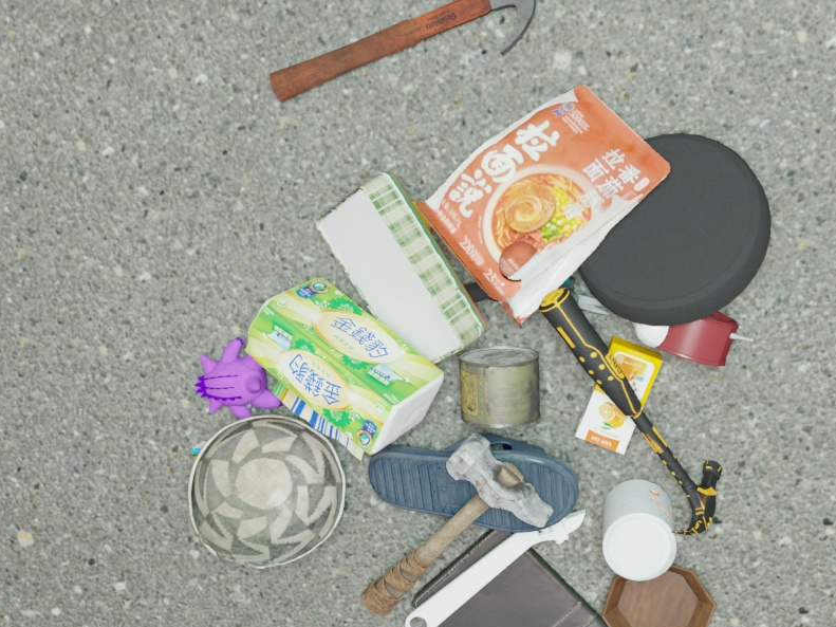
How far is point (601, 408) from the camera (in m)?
1.072
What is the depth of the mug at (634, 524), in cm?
109.4
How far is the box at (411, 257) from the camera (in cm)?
105.7
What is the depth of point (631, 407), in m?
1.003
